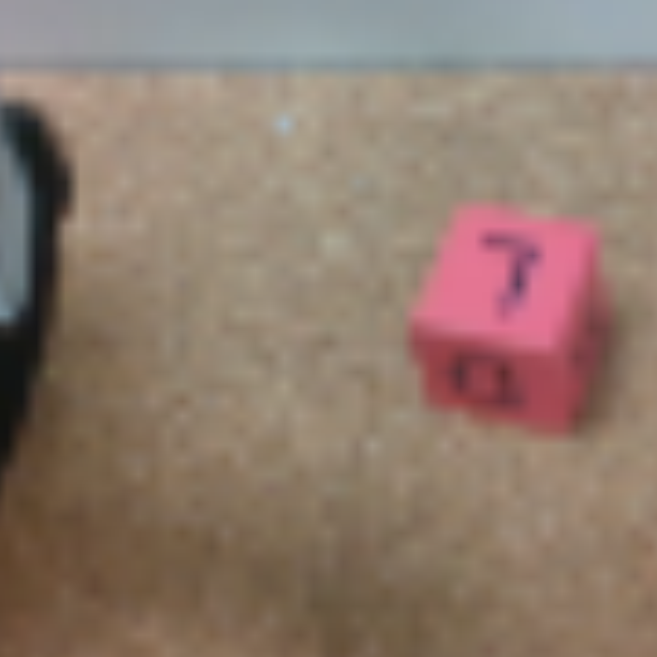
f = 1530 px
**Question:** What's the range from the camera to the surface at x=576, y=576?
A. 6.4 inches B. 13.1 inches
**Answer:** B

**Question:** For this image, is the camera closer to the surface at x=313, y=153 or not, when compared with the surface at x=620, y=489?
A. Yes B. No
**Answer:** B

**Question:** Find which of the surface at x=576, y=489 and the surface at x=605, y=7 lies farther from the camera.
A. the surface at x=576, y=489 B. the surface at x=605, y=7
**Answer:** B

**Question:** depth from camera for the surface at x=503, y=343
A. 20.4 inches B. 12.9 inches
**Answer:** B

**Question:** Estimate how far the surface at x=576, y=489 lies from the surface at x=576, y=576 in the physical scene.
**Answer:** 0.8 inches

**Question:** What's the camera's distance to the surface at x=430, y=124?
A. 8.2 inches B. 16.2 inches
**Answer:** B

